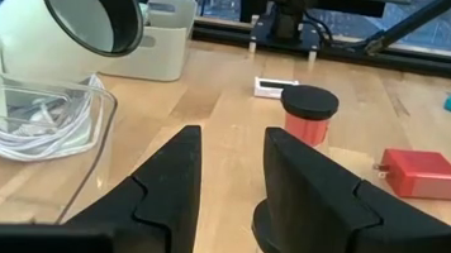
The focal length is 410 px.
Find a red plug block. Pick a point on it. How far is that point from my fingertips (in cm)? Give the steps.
Where the fingertips would meet: at (230, 144), depth ≈ 11.0 cm
Red plug block: at (423, 176), depth ≈ 37.2 cm
Forward = object depth − fingertip depth = 37.2 − 11.0 = 26.2 cm
Right of the fingertips ≈ 20.1 cm
Down from the fingertips ≈ 7.6 cm
Straight-line distance = √(forward² + right² + down²) = √(26.2² + 20.1² + 7.6²) = 33.9 cm
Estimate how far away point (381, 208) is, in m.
0.064
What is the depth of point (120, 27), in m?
0.409
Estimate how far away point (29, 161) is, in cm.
38.3
